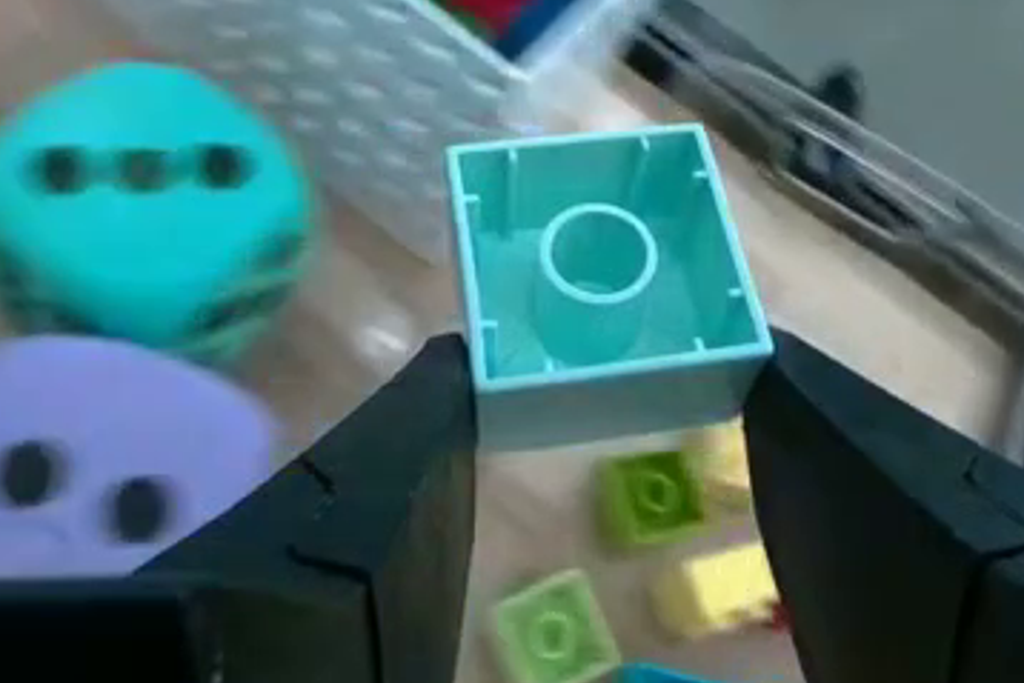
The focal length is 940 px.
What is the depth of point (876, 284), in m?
0.459
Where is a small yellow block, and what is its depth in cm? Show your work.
Location: (710, 592)
Opposite edges: (704, 554), (723, 629)
Size in pixels = √((723 - 704)² + (629 - 554)²) = 77 px
True size ≈ 2.5 cm
Depth = focal length × true size / size in pixels = 940 × 2.5 / 77 = 30.5 cm
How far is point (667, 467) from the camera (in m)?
0.353
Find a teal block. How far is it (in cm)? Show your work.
Location: (610, 304)
Opposite edges: (592, 137), (631, 431)
Size in pixels = √((631 - 592)² + (431 - 137)²) = 297 px
True size ≈ 3.4 cm
Depth = focal length × true size / size in pixels = 940 × 3.4 / 297 = 10.8 cm
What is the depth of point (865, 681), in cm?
7.5
